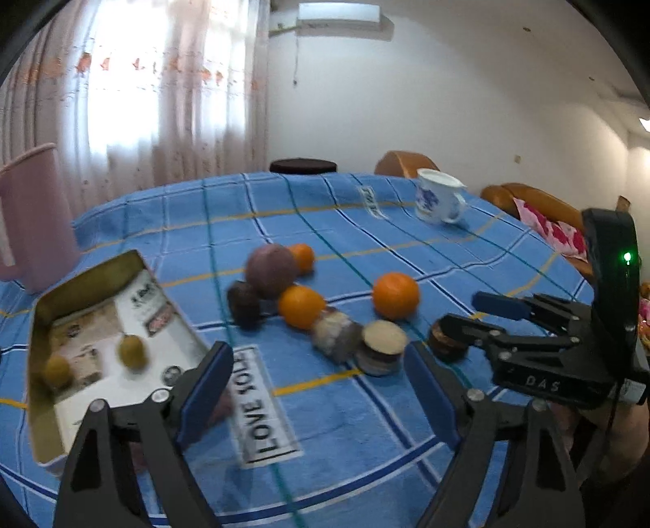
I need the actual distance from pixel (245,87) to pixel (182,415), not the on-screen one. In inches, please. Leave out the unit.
93.8
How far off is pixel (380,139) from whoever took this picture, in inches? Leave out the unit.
85.6
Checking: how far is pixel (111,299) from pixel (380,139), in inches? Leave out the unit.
101.6
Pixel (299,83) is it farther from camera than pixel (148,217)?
Yes
